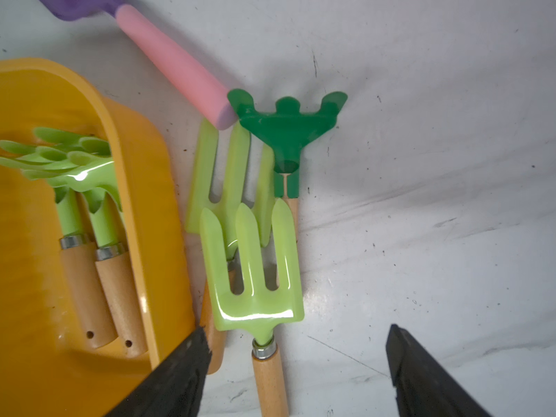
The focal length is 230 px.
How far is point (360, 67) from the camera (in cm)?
16.9
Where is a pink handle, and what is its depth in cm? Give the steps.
Position in the image: (187, 74)
Endpoints: (165, 75), (188, 53)
Size in the image = sqrt((188 - 165)^2 + (75 - 53)^2) = 32 px
Real size: about 2.2 cm
Distance from the camera = focal length * real size / size in the image = 230 * 2.2 / 32 = 15.8 cm
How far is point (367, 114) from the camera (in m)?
0.173
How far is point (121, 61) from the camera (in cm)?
18.3
